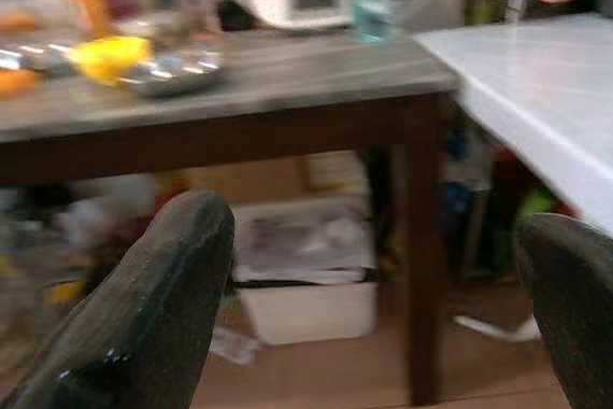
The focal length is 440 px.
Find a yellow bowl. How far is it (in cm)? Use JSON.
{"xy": [103, 58], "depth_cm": 62.0}
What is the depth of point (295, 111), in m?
0.544
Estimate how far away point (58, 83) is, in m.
0.704
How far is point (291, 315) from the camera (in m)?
1.005
